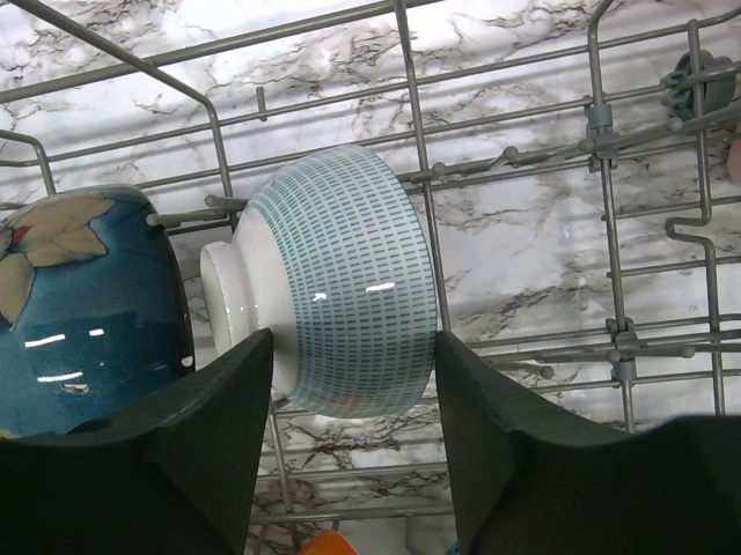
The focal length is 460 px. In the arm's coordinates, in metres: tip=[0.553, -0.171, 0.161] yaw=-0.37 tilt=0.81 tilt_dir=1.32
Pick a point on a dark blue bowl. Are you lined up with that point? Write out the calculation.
Dark blue bowl: pixel (81, 313)
Spot straight below the gripper: (353, 340)
Error right in the image ≈ -0.093 m
Error up in the image ≈ 0.007 m
Image right, in the arm's axes = (cos(yaw), sin(yaw)) = (cos(-0.37), sin(-0.37)) = (0.932, -0.362)
Image up, in the arm's axes = (-sin(yaw), cos(yaw)) = (0.362, 0.932)
Move = error right × image right + error up × image up = -0.093 × (0.932, -0.362) + 0.007 × (0.362, 0.932) = (-0.084, 0.040) m
New position = tip + move = (0.553, -0.171) + (-0.084, 0.040) = (0.469, -0.131) m
Length of the move = √((-0.084)² + 0.040²) = 0.093 m
Lined up (within 0.02 m)? 0.093 ≥ 0.02, so no
